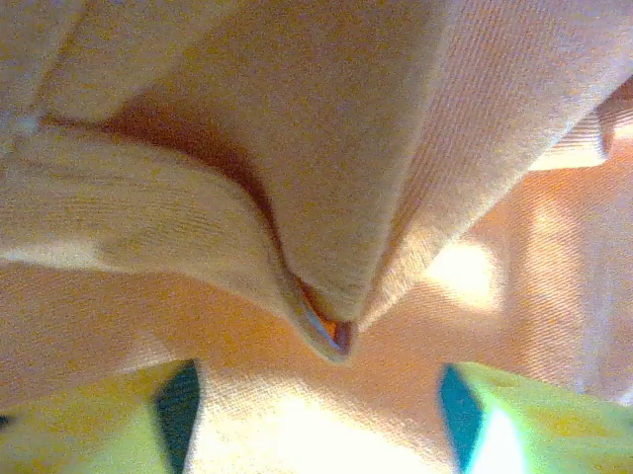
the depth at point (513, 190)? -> ~16.5cm.
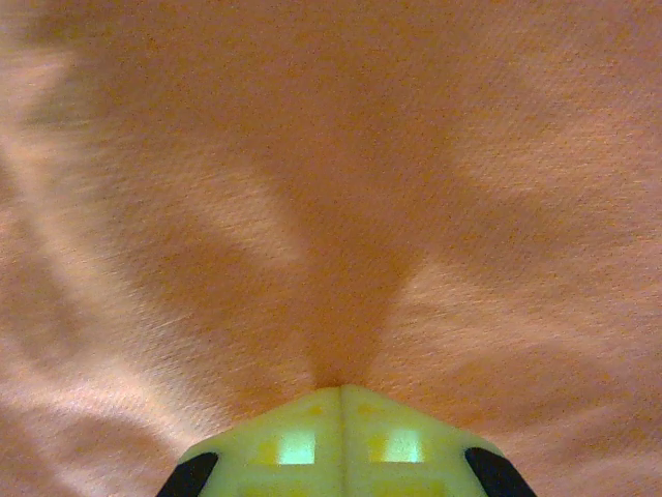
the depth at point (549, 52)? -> ~7.5cm.
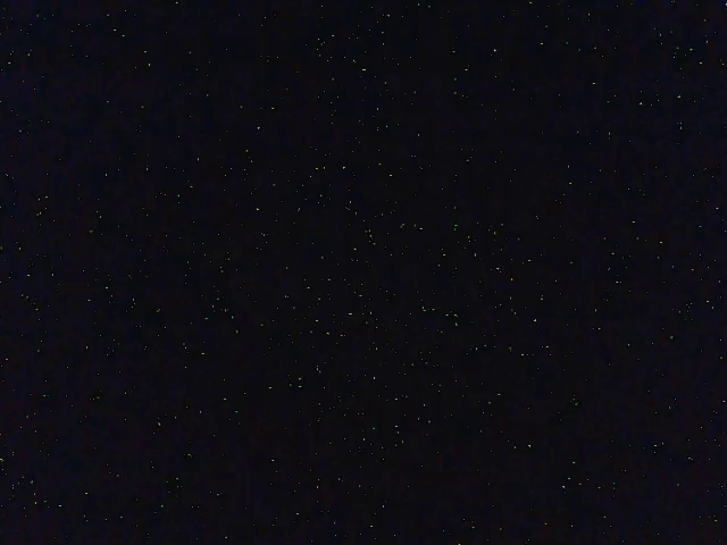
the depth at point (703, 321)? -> ~1.8cm.
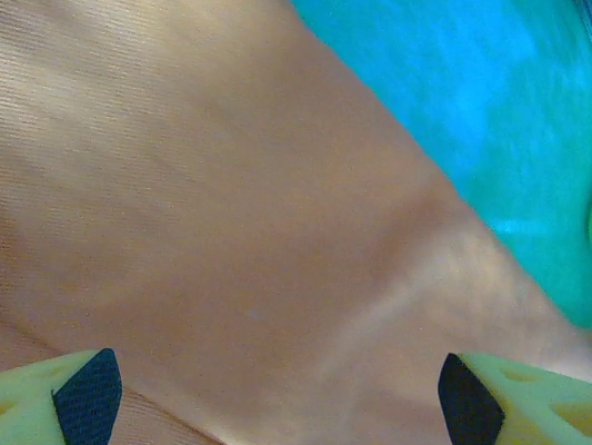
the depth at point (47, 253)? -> ~14.5cm.
